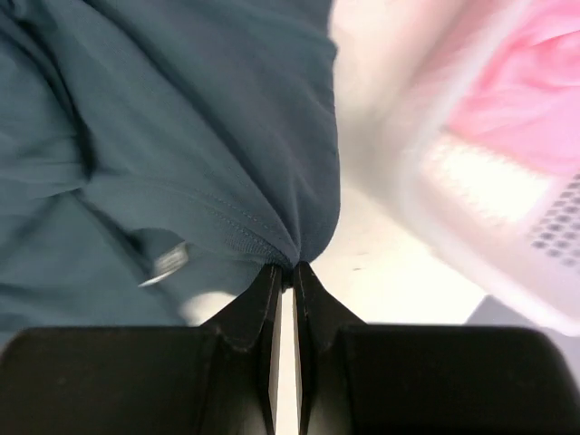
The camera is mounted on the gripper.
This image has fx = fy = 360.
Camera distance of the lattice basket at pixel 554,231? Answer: Roughly 343mm from the viewpoint.
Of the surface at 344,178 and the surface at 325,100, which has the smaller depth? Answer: The surface at 325,100 sits closer.
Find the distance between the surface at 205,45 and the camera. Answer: Looks like 187mm.
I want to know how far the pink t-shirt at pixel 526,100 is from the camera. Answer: About 250mm.
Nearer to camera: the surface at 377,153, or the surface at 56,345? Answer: The surface at 56,345 is nearer.
